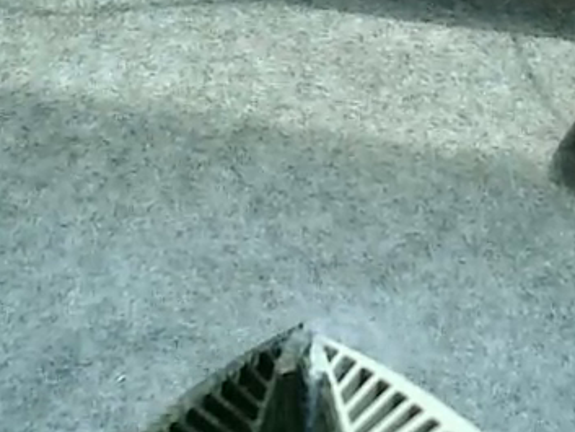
**does the surface at (178, 193) sit further than 60 centimetres away from the lens
Return a boolean.**
false

**does the surface at (75, 333) sit further than 10 centimetres away from the lens
Return a boolean.**
true

**does the surface at (77, 77) sit further than 60 centimetres away from the lens
Return a boolean.**
false

**does the surface at (574, 295) sit further than 40 centimetres away from the lens
Return a boolean.**
false

**does the surface at (215, 129) sit further than 60 centimetres away from the lens
Return a boolean.**
false

**does the surface at (259, 217) sit further than 10 centimetres away from the lens
Return a boolean.**
true

**Estimate the distance from the camera to the surface at (492, 113). Round it.**
28 centimetres, roughly.

**What distance is there between the surface at (259, 217) and the surface at (178, 193)? Round it.**
My estimate is 3 centimetres.

